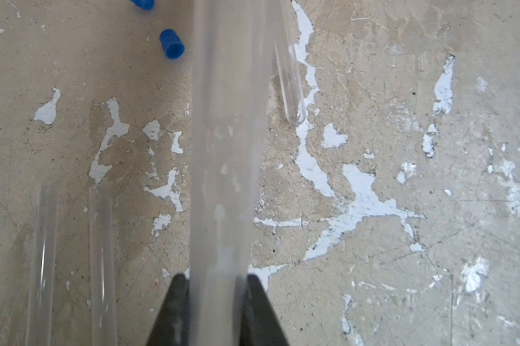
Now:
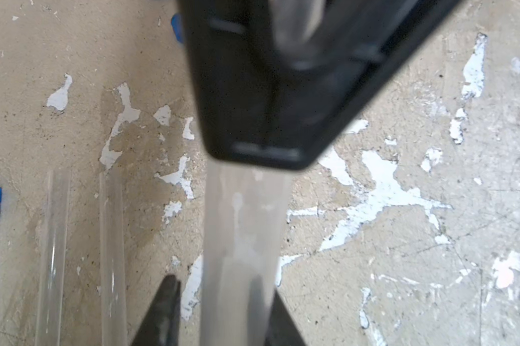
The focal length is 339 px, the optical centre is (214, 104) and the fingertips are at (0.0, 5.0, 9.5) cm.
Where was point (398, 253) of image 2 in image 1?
[376, 261]
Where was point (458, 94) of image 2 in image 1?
[429, 110]
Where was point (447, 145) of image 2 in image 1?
[420, 158]
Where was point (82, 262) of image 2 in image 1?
[71, 276]
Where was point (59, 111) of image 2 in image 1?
[47, 125]
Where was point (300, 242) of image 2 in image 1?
[285, 252]
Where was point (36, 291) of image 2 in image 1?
[24, 307]
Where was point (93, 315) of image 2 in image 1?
[82, 329]
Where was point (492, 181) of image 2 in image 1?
[460, 191]
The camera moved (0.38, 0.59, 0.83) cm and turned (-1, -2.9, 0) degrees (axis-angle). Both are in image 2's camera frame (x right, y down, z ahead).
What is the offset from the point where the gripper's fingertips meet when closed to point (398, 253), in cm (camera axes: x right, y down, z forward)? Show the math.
Same point in image 1: (376, 261)
Lens distortion: small
Corrected for the turn = (376, 261) rotated by (1, 2.9, 0) degrees = (396, 258)
Parallax in y = 258 - 253 = 5 px, too small to triangulate
Depth by eye ~ 18.1 cm
Right of the camera ~ 9.8 cm
Down from the camera ~ 7.5 cm
From the fingertips = (right, down, depth) - fingertips = (9.8, 7.5, 18.1) - (0.0, 5.0, 9.5) = (9.8, 2.5, 8.6) cm
Would the fingertips close on that exact spot? no
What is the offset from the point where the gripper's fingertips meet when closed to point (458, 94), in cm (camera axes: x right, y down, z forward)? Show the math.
Same point in image 1: (429, 110)
Lens distortion: small
Corrected for the turn = (429, 110) rotated by (1, 2.9, 0) degrees = (454, 104)
Parallax in y = 104 - 94 = 10 px
Pixels from centre = 104 - 104 = 0 px
Depth = (focal length * move down - pixels from centre * move ahead) / parallax = (339 * 0.59 - 0 * 0.83) / 10 = (200.01 - 0) / 10 = 200.01 / 10 = 20.0 cm
Right of the camera = (x - centre x) * depth / focal length = (458 - 214) * 20.0 / 339 = 14.4 cm
Down from the camera = (y - centre y) * depth / focal length = (94 - 104) * 20.0 / 339 = -0.6 cm
From the fingertips = (right, down, depth) - fingertips = (14.4, -0.6, 20.0) - (0.0, 5.0, 9.5) = (14.4, -5.6, 10.5) cm
Would the fingertips close on that exact spot? no
